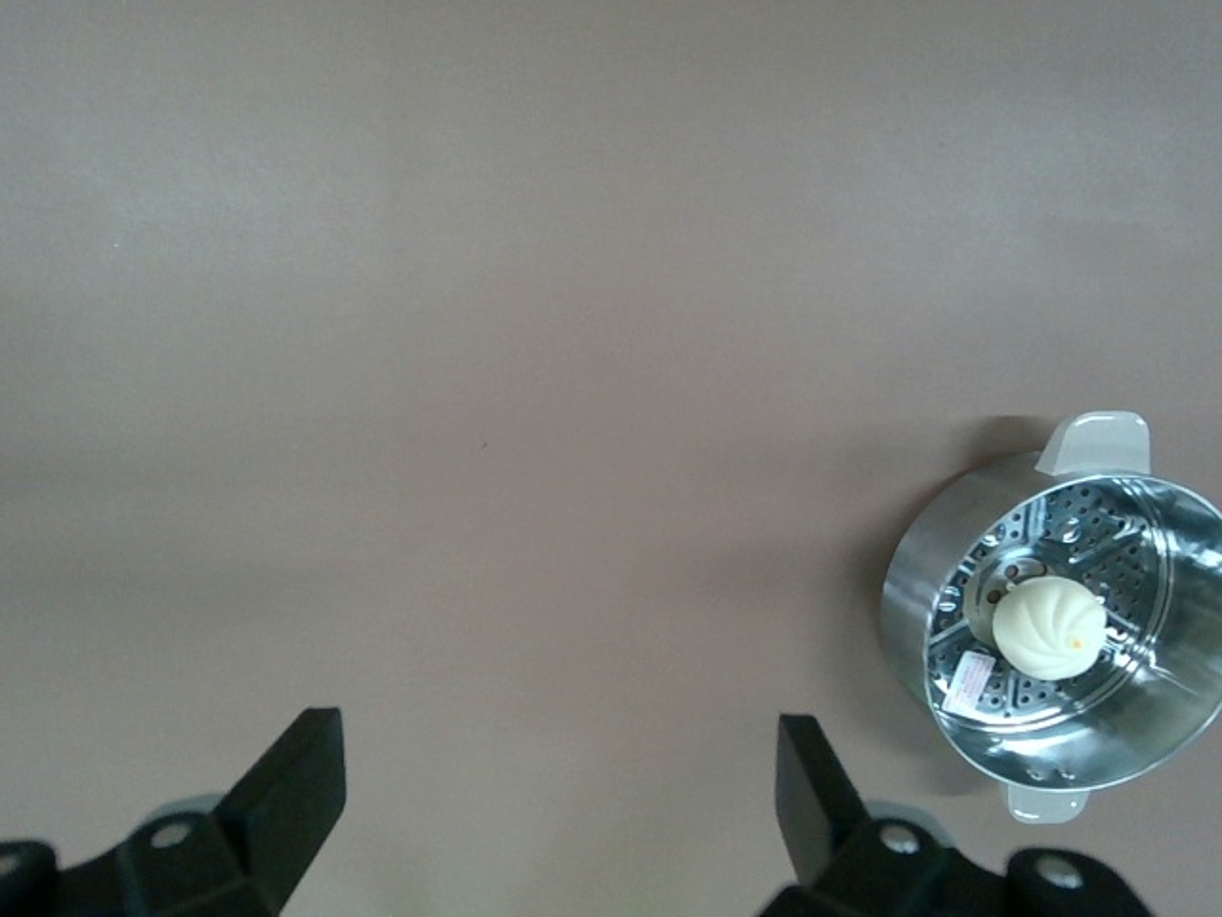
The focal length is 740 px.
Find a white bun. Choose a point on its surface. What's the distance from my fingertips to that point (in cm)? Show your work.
Where the fingertips would meet: at (567, 730), depth: about 16.4 cm
White bun: at (1049, 623), depth: about 54.6 cm
Ahead = object depth - fingertip depth = 54.6 - 16.4 = 38.2 cm
Right of the fingertips: about 33.3 cm
Down from the fingertips: about 6.1 cm
Distance = sqrt(ahead^2 + right^2 + down^2) = sqrt(38.2^2 + 33.3^2 + 6.1^2) = 51.0 cm
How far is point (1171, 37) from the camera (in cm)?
50.0
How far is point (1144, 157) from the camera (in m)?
0.517
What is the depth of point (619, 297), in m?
0.516
